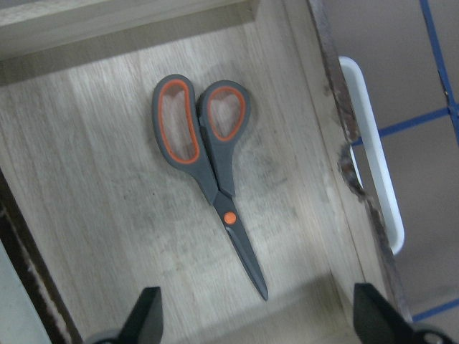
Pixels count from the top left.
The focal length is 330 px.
In the direction the gripper is pointing, how far off is the scissors? Round it. Write numbers in words.

four inches

Which way is the scissors from the fingertips, left or right, and how far? Round it. Write numbers in words.

one inch left

Vertically, in the gripper's view, how far is the scissors from the jaws' center line? Round it. Write numbers in words.

two inches up

